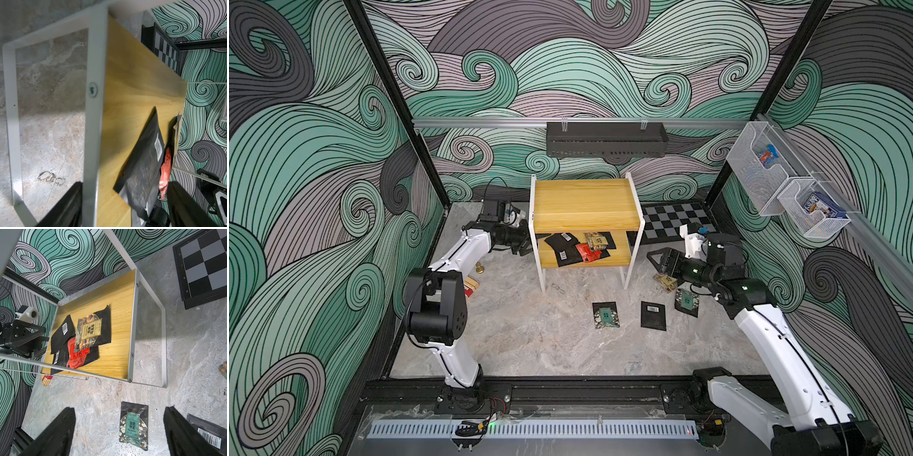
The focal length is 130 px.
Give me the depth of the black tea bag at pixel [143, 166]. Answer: around 11.4 cm
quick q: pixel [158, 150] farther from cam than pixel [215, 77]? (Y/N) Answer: N
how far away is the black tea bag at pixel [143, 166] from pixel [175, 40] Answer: around 77.3 cm
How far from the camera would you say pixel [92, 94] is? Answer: around 6.9 cm
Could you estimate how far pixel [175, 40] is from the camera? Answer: around 67.8 cm
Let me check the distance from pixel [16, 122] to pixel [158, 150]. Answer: around 18.4 cm
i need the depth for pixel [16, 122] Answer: around 18.0 cm
